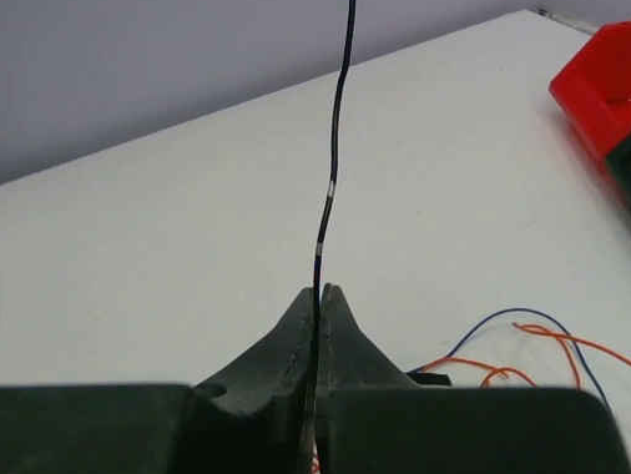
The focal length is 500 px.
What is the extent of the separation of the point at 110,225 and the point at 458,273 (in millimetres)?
307

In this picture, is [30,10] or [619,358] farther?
[30,10]

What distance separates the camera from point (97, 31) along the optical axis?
1.656 ft

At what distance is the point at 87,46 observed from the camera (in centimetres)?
51.0

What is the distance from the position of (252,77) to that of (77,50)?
0.614 ft

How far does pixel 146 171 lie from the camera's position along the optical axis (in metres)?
0.51

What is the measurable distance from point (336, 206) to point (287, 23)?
0.28 metres

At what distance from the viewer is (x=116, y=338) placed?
0.35 meters

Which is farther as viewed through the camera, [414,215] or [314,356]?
[414,215]

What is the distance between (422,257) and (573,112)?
192mm

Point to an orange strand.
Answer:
(621, 358)

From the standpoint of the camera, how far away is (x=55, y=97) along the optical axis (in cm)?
52.8

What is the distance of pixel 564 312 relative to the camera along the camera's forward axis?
0.987 feet

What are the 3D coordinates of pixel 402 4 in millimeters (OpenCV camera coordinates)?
(109, -292, 609)

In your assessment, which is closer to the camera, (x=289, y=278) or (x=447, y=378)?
(x=447, y=378)

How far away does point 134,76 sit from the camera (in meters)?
0.54

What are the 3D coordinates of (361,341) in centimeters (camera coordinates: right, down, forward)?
(0.9, 2.1, 10.0)

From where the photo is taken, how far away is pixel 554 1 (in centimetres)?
65.7

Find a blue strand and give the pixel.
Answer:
(516, 309)
